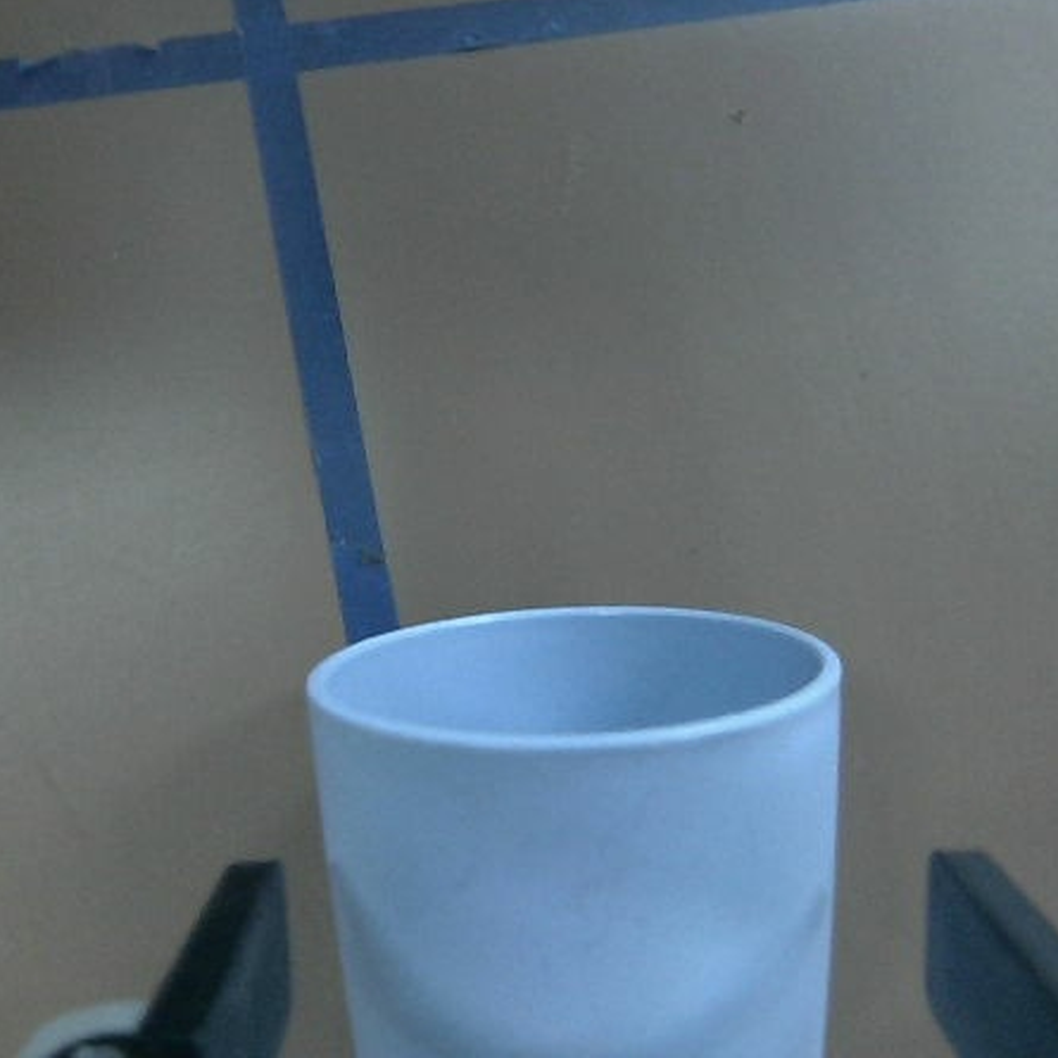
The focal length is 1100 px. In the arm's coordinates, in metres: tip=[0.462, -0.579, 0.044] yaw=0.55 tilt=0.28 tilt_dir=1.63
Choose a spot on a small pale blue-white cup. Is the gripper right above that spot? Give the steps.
Small pale blue-white cup: at (578, 802)
Going straight down, the gripper lands at: (600, 888)
Offset right in the image: about -0.007 m
Offset up in the image: about 0.015 m
Image right, in the arm's axes = (cos(yaw), sin(yaw)) = (cos(0.55), sin(0.55)) = (0.853, 0.523)
Image up, in the arm's axes = (-sin(yaw), cos(yaw)) = (-0.523, 0.853)
Move = offset right * image right + offset up * image up = -0.007 * (0.853, 0.523) + 0.015 * (-0.523, 0.853) = (-0.014, 0.009) m
New position = tip + move = (0.462, -0.579) + (-0.014, 0.009) = (0.448, -0.570) m
Length of the move = sqrt((-0.014)^2 + 0.009^2) = 0.017 m
Lined up (within 0.02 m)? 0.017 < 0.02, so yes
